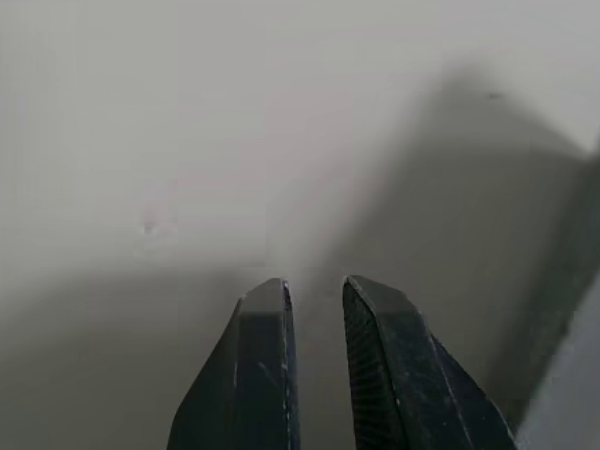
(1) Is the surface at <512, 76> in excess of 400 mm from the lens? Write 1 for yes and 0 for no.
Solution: 0
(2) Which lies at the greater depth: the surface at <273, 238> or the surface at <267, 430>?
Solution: Farther: the surface at <273, 238>
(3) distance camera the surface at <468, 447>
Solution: I'd say 61 mm.
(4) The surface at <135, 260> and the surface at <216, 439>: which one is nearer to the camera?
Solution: The surface at <216, 439> is nearer.
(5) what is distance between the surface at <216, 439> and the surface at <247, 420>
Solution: They're about 4 mm apart.
